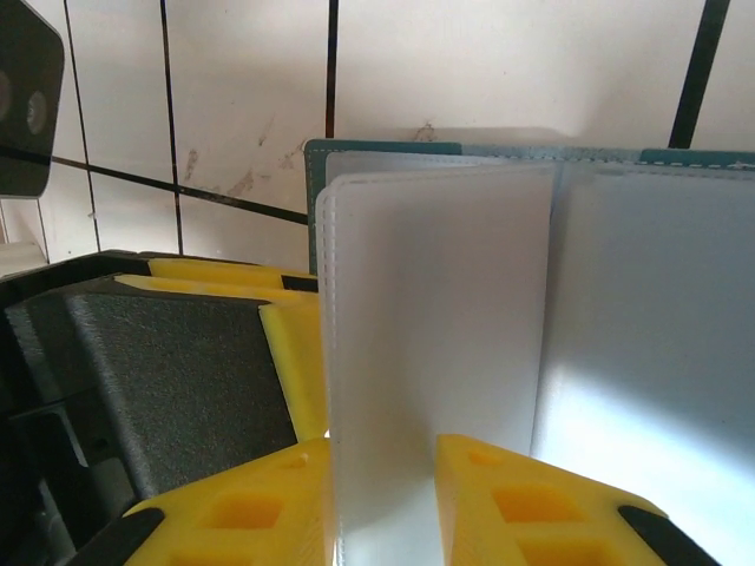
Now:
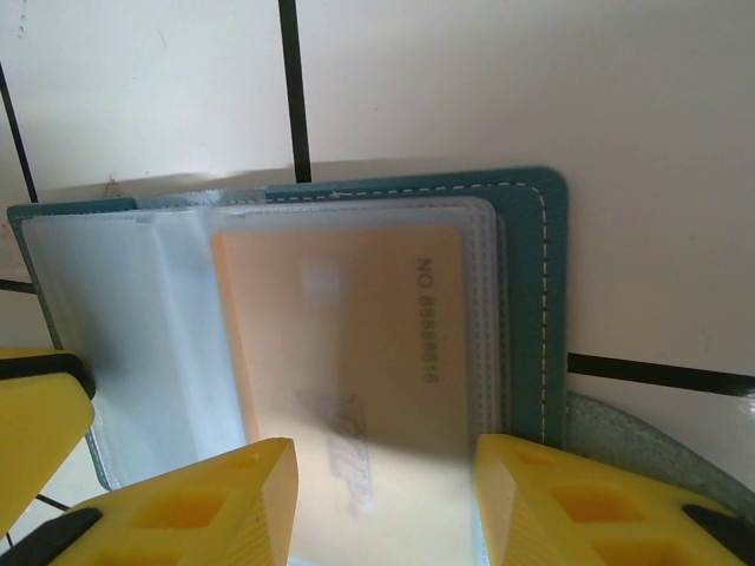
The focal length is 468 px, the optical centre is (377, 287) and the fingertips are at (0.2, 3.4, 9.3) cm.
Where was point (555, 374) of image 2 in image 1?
out of view
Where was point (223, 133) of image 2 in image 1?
[589, 92]
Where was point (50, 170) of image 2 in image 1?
[357, 109]
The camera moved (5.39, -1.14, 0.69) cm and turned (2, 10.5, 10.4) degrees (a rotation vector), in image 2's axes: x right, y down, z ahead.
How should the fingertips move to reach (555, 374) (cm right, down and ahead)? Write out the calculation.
Match in image 1: out of view, so can't triangulate
Depth ≈ 8.4 cm
Right of the camera = (x - centre x) × depth / focal length = (555 - 377) × 8.4 / 468 = 3.2 cm
Down from the camera = (y - centre y) × depth / focal length = (374 - 287) × 8.4 / 468 = 1.6 cm
From the fingertips = (right, down, depth) - fingertips = (3.2, 1.6, 8.4) - (0.2, 3.4, 9.3) = (3.0, -1.8, -0.9) cm
Between the fingers? no
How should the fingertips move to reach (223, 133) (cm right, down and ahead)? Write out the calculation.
Match in image 1: (589, 92)
Lens distortion: small
With the camera's turn undone = (589, 92) rotated by (-2, -10.5, -10.4) degrees = (457, 96)
Parallax in x = 457 - 223 = 234 px
Pixels from centre = 457 - 377 = 80 px
Depth = (focal length × move right - pixels from centre × move ahead) / parallax = (468 × 5.39 - 80 × 0.69) / 234 = (2522.52 - 55.2) / 234 = 2467.32 / 234 = 10.5 cm
Right of the camera = (x - centre x) × depth / focal length = (223 - 377) × 10.5 / 468 = -3.5 cm
Down from the camera = (y - centre y) × depth / focal length = (133 - 287) × 10.5 / 468 = -3.5 cm
From the fingertips = (right, down, depth) - fingertips = (-3.5, -3.5, 10.5) - (0.2, 3.4, 9.3) = (-3.7, -6.9, 1.2) cm
Between the fingers? no
